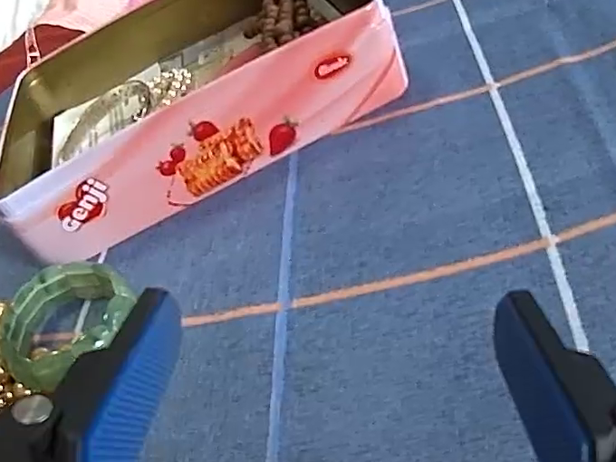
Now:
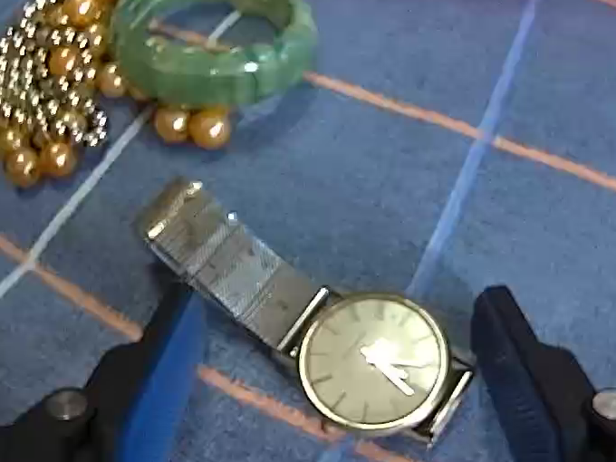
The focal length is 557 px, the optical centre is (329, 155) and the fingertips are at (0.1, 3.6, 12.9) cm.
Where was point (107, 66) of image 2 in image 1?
[15, 385]
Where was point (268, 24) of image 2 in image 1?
[110, 300]
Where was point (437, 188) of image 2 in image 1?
[262, 362]
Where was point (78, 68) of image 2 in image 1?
out of view
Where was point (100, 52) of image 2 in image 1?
[5, 377]
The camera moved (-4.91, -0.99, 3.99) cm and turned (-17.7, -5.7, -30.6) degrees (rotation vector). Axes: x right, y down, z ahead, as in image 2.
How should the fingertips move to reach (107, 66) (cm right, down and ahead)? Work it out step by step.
Same point in image 1: (15, 385)
Lens distortion: too large to triangulate
Depth ≈ 15.5 cm
Right of the camera ≈ -6.6 cm
Down from the camera ≈ -2.7 cm
Offset = (right, down, depth) - fingertips = (-6.6, -2.7, 15.5) - (0.1, 3.6, 12.9) = (-6.7, -6.3, 2.6) cm
Between the fingers? no
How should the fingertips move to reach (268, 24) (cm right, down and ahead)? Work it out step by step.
Same point in image 1: (110, 300)
Lens distortion: too large to triangulate
Depth ≈ 18.0 cm
Right of the camera = (x - centre x) × depth / focal length = (268 - 329) × 18.0 / 557 = -2.0 cm
Down from the camera = (y - centre y) × depth / focal length = (24 - 155) × 18.0 / 557 = -4.2 cm
Offset = (right, down, depth) - fingertips = (-2.0, -4.2, 18.0) - (0.1, 3.6, 12.9) = (-2.1, -7.8, 5.1) cm
Between the fingers? no
